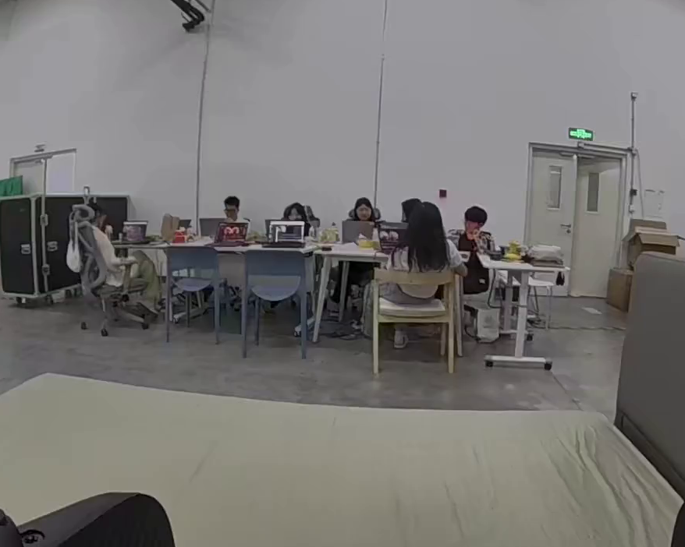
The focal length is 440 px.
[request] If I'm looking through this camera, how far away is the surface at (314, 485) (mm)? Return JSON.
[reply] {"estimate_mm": 898}
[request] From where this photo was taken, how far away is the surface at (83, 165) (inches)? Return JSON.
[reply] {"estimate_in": 258.6}
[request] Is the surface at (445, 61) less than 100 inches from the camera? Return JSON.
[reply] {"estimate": false}
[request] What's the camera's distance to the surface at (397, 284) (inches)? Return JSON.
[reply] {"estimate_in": 112.4}
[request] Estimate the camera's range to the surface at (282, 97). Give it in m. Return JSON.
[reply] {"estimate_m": 5.961}
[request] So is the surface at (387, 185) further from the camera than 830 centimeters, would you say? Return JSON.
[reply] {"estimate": false}
